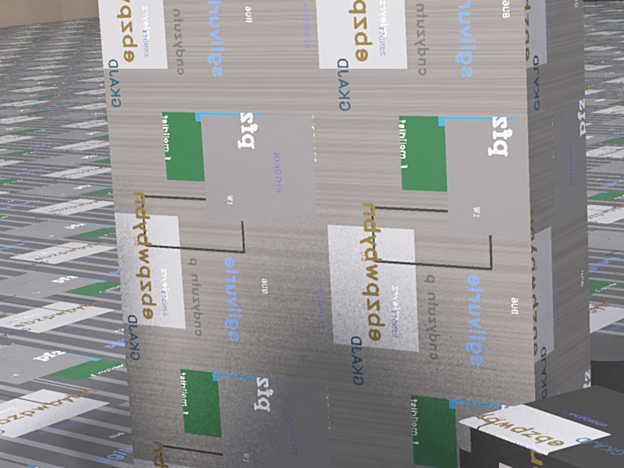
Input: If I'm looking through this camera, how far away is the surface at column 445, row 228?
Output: 610mm
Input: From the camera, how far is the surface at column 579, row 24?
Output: 624mm
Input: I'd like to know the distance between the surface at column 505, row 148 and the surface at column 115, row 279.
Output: 655mm
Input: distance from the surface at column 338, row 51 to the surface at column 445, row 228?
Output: 79mm
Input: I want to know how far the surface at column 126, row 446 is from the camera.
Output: 815mm
